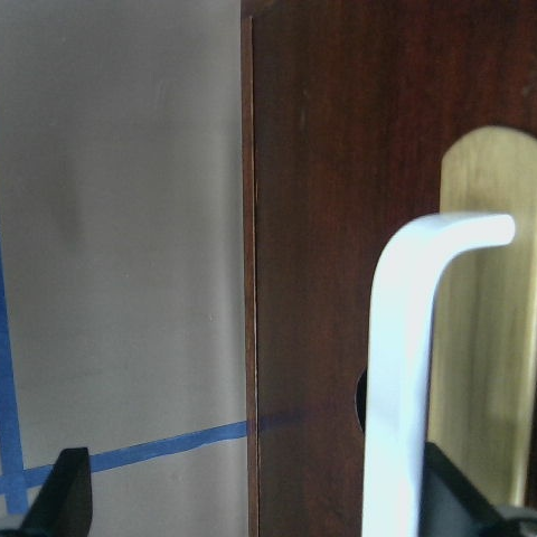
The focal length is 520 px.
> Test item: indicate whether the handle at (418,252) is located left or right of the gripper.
Right
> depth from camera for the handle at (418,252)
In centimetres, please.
11.9 cm
